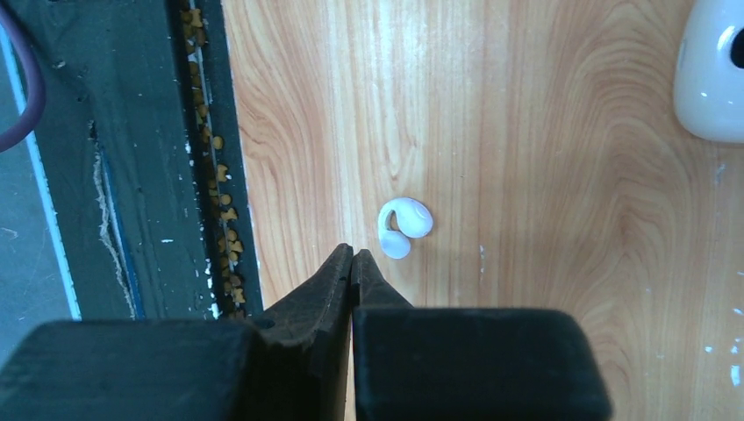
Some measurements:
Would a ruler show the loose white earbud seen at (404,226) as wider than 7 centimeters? no
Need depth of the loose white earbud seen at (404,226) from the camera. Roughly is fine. 17 centimeters
